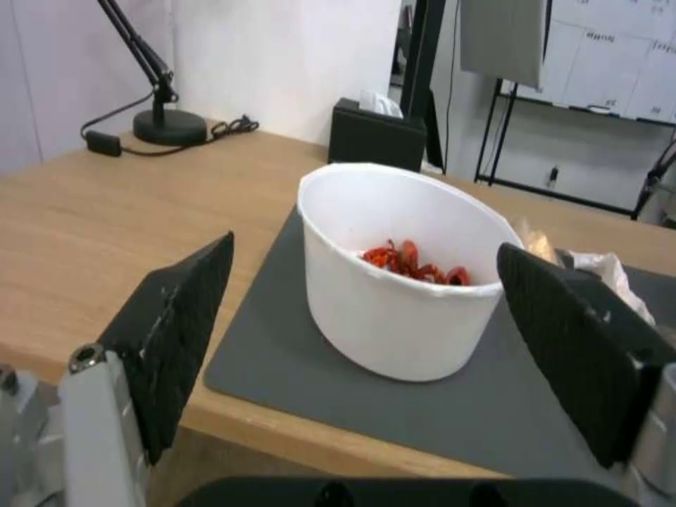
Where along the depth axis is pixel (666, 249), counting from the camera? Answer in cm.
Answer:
68.9
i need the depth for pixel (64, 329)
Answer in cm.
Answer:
30.4
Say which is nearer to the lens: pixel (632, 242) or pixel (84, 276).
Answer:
pixel (84, 276)
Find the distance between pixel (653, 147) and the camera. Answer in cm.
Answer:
262.4
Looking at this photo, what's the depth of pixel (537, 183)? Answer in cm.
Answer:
285.6
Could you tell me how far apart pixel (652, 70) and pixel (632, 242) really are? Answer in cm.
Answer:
253.3
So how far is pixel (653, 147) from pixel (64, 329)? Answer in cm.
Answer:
361.9
